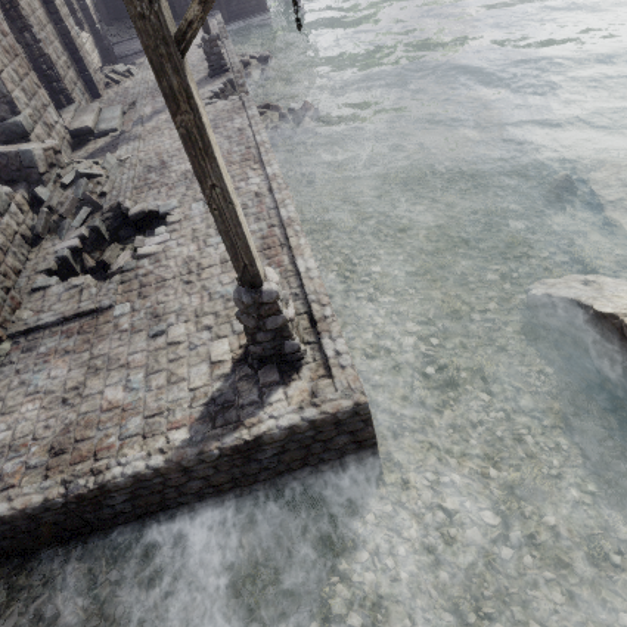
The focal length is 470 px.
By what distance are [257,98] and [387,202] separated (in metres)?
10.4

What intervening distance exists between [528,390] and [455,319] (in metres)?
1.93

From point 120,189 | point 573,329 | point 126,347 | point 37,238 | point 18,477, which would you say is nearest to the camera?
point 18,477

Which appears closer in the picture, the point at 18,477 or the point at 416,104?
the point at 18,477

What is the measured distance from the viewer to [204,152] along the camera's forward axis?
4.76m

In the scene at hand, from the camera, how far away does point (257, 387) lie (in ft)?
21.1

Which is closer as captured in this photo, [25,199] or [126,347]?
[126,347]

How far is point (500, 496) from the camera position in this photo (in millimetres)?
6466

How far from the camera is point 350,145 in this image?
15.3 m

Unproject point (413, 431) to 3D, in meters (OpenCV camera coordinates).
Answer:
(1.57, 1.85, 7.40)

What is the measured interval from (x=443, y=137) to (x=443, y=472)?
11.2 metres

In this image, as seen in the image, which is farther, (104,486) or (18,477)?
(18,477)

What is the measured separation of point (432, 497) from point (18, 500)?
5.40 m

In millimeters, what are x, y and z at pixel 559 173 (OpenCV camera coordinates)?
(5814, -3302, 11261)

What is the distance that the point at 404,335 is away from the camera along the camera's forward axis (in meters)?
8.83

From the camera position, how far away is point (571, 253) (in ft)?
32.6

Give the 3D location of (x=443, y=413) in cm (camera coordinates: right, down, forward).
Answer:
(208, 161, 757)

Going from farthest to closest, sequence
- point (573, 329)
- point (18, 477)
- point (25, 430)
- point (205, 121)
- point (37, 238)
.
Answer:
point (37, 238), point (573, 329), point (25, 430), point (18, 477), point (205, 121)

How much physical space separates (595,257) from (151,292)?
28.4ft

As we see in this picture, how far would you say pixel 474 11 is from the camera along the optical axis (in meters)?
23.9

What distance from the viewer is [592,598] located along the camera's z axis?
5547mm

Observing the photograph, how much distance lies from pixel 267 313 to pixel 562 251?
7.15 m

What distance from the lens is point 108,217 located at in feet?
37.0
